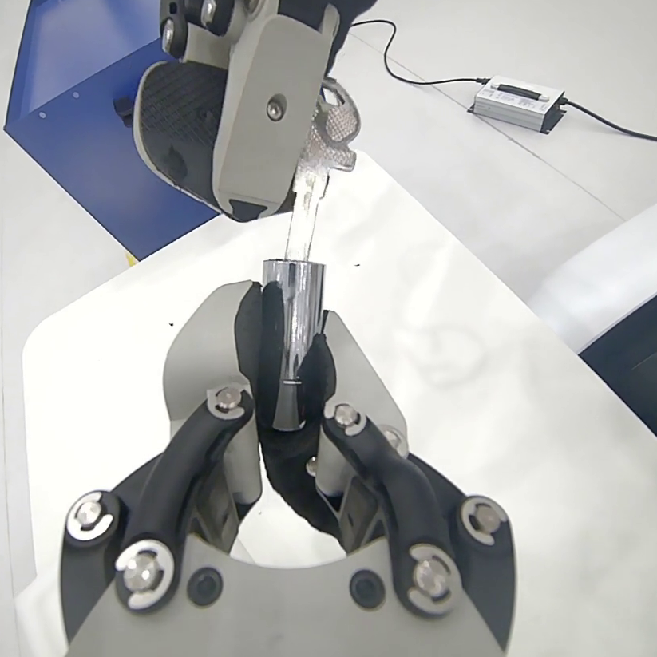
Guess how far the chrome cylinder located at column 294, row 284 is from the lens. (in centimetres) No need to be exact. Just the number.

11

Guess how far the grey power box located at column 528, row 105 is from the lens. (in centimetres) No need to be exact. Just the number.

122

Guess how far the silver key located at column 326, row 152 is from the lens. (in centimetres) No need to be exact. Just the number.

12

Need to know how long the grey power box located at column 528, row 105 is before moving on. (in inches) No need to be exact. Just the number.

11

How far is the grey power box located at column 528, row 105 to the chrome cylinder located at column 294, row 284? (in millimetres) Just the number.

1533

